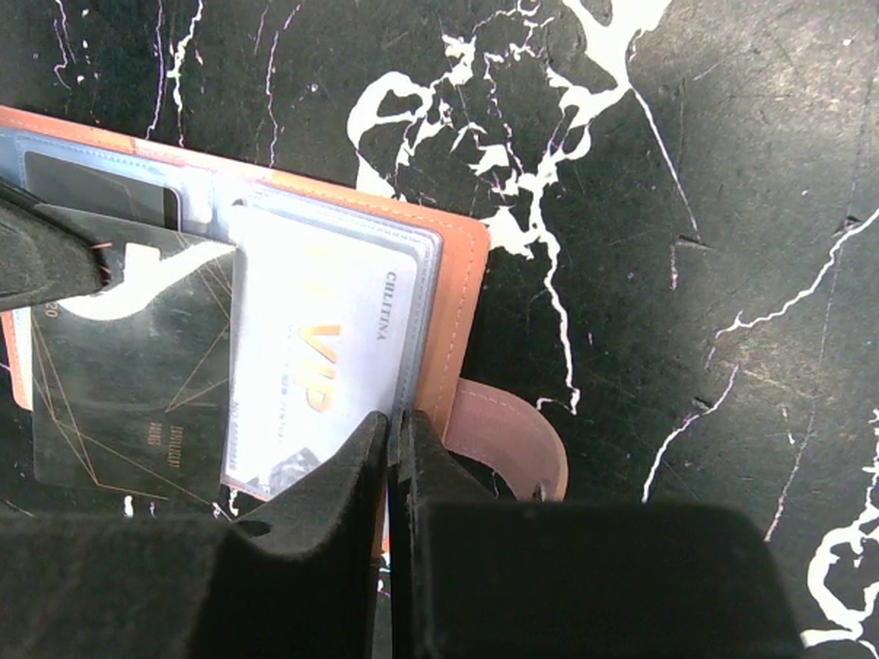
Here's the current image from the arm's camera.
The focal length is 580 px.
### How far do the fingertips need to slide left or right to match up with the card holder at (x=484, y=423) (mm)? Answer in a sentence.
The side-to-side move that centers the gripper on the card holder at (x=484, y=423) is 24 mm to the right.

